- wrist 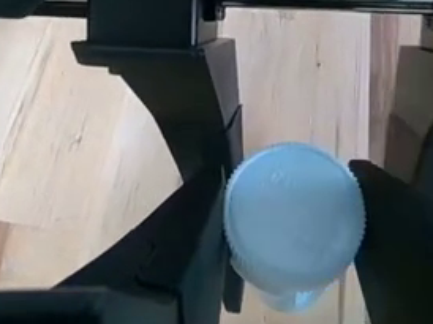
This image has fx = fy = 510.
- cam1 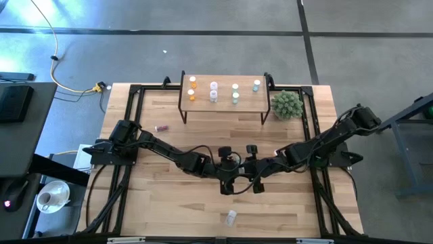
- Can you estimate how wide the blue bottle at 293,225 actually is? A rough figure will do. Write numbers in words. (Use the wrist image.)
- three centimetres
